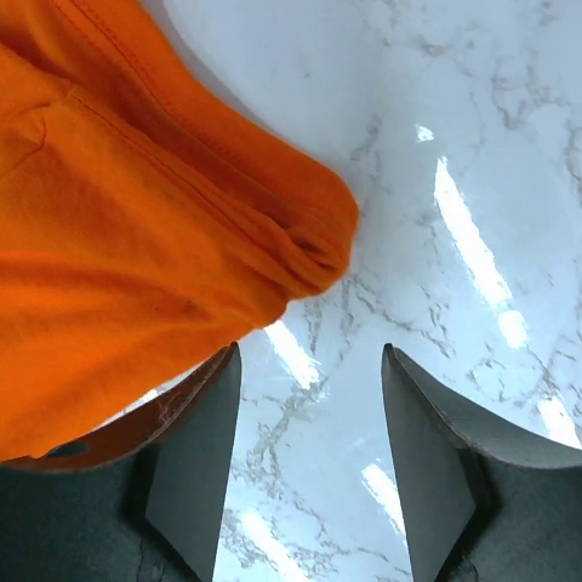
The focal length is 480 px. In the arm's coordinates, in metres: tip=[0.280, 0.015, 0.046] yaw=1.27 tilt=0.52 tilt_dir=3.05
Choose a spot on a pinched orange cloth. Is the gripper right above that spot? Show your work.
Pinched orange cloth: at (121, 227)
Where the gripper would land: (321, 311)
Error right in the image ≈ -0.071 m
Error up in the image ≈ 0.036 m
Image right, in the arm's axes = (cos(yaw), sin(yaw)) = (cos(1.27), sin(1.27)) = (0.296, 0.955)
Image up, in the arm's axes = (-sin(yaw), cos(yaw)) = (-0.955, 0.296)
Move = error right * image right + error up * image up = -0.071 * (0.296, 0.955) + 0.036 * (-0.955, 0.296) = (-0.055, -0.057) m
New position = tip + move = (0.280, 0.015) + (-0.055, -0.057) = (0.225, -0.042) m
Length of the move = sqrt((-0.055)^2 + (-0.057)^2) = 0.079 m
Lined up (within 0.02 m)? 0.079 >= 0.02, so no
